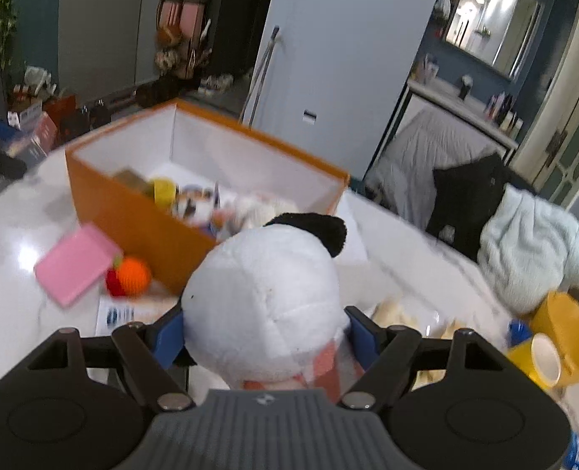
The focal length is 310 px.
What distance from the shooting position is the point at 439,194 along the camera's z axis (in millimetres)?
786

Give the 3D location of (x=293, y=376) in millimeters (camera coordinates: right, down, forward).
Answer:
(2, 50, 103)

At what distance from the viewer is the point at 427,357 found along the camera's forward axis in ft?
0.281

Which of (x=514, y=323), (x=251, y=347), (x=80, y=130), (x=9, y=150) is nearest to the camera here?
(x=251, y=347)

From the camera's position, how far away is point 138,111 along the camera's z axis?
6.968 feet

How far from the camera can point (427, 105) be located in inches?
63.06

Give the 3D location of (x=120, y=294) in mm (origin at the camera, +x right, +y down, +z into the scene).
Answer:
(-180, 64, 297)

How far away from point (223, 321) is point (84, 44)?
2.523 metres

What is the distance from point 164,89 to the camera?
7.432 feet

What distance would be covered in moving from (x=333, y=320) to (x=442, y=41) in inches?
91.79

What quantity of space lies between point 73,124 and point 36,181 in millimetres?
1602

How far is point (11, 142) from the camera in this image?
18.8cm

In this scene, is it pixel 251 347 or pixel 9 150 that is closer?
pixel 251 347

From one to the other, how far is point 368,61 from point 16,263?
1.824 meters

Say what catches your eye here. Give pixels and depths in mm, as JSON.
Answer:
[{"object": "paper leaflet", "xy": [122, 314], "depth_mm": 286}, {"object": "pink notebook", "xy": [76, 264], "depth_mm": 300}, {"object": "orange box", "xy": [139, 222], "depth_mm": 288}, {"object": "black ear", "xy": [328, 233], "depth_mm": 149}]

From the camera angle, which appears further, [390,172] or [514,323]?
[390,172]

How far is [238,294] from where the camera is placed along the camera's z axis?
110 millimetres

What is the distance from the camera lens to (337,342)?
0.371 ft
